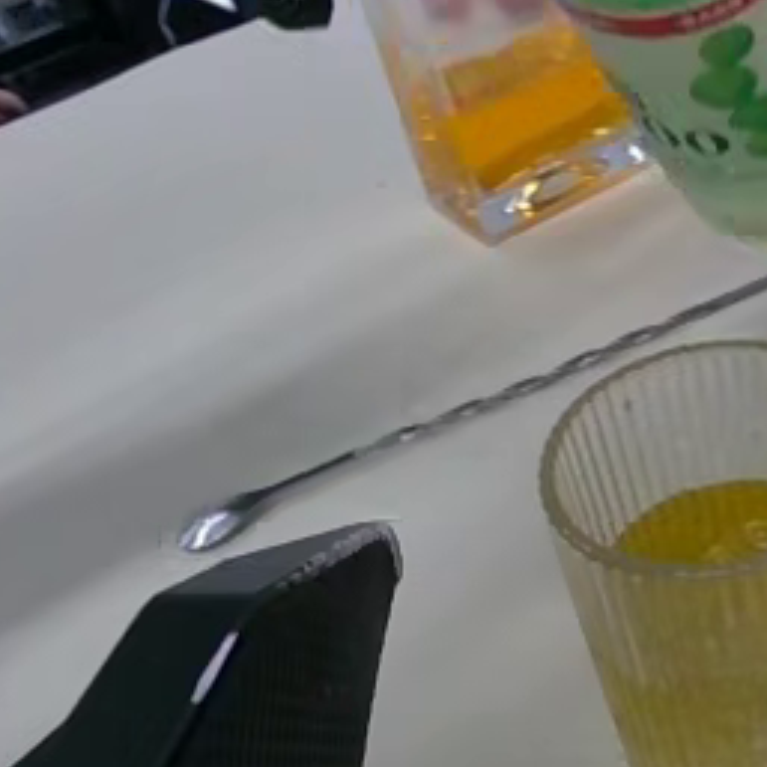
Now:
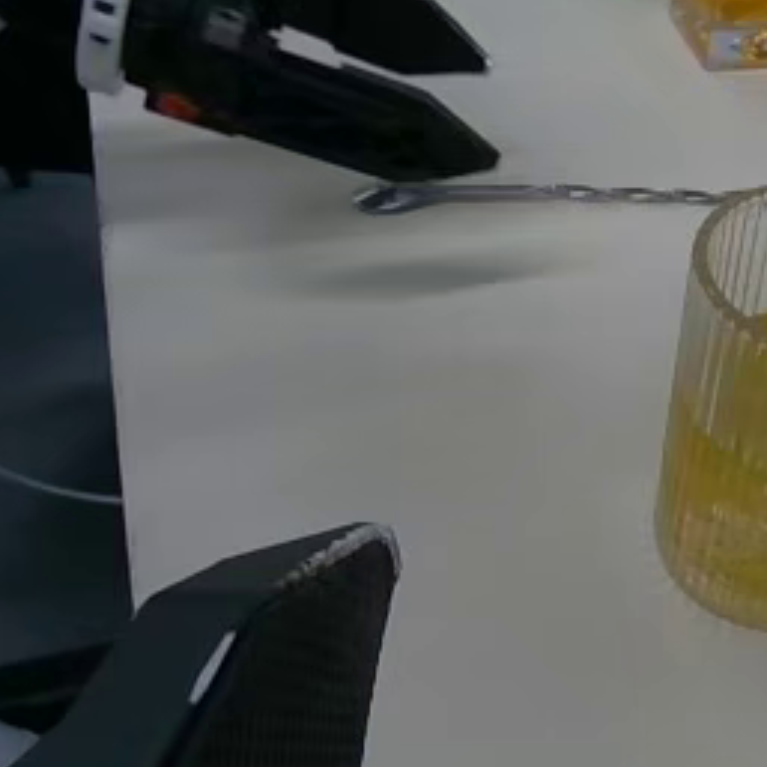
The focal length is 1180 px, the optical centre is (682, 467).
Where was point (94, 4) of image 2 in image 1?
moved
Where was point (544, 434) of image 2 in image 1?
[474, 720]
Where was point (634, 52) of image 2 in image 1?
[410, 257]
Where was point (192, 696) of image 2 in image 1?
on the gripper
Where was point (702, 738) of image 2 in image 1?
out of view
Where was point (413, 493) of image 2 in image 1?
out of view
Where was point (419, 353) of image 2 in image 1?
hidden
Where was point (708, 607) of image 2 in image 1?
out of view
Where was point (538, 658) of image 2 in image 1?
out of view
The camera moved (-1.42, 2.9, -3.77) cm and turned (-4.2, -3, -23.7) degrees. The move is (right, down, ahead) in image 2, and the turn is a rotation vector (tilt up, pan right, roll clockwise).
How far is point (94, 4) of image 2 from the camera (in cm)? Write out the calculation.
Match in image 1: it moved, so can't triangulate
Estimated depth ≈ 31.3 cm
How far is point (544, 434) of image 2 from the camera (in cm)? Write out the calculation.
Match in image 1: (474, 720)
Lens distortion: small
With the camera's turn undone = (474, 720) rotated by (4.2, 3, 23.7) degrees = (472, 541)
Parallax in y = 541 − 434 = 107 px
Pixels from centre = 541 − 467 = 74 px
Depth = (focal length × move down − pixels from centre × move ahead) / parallax = (1180 × 2.9 − 74 × (-3.77)) / 107 = (3422 − (-278.98)) / 107 = 3700.98 / 107 = 34.6 cm
